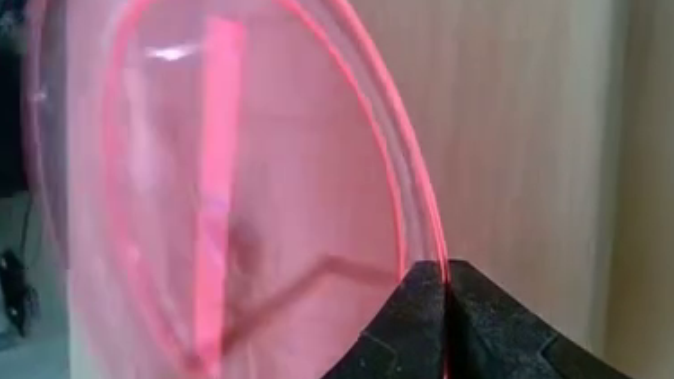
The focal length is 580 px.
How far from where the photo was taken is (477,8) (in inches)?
4.95

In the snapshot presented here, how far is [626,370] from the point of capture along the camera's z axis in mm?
137

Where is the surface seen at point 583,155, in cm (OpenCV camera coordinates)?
(5.1, -0.7, 11.6)

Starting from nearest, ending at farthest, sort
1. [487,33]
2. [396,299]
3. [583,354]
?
[583,354] < [396,299] < [487,33]

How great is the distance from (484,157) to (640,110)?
4.3 cm

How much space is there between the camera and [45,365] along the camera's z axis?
2.04m

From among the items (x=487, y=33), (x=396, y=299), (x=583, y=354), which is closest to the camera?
(x=583, y=354)

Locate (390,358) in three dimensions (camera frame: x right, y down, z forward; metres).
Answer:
(0.007, 0.020, 0.069)

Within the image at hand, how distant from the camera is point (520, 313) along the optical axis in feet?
0.26

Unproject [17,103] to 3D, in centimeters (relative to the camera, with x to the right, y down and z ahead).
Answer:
(-103.7, -28.1, 199.5)

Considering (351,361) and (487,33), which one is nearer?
(351,361)

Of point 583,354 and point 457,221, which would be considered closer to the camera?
point 583,354

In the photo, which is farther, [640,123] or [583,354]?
[640,123]

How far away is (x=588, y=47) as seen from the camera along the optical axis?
0.375ft

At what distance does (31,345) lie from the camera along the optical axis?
2103 millimetres

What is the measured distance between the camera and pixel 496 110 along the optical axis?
0.409 feet

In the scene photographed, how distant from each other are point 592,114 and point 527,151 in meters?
0.01

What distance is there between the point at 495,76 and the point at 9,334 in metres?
2.47

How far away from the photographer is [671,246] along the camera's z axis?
130 mm

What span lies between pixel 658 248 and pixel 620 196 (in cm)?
1.5

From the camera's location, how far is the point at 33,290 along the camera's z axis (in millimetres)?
2078

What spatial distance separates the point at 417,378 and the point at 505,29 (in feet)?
0.28

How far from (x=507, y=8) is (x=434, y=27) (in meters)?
0.02
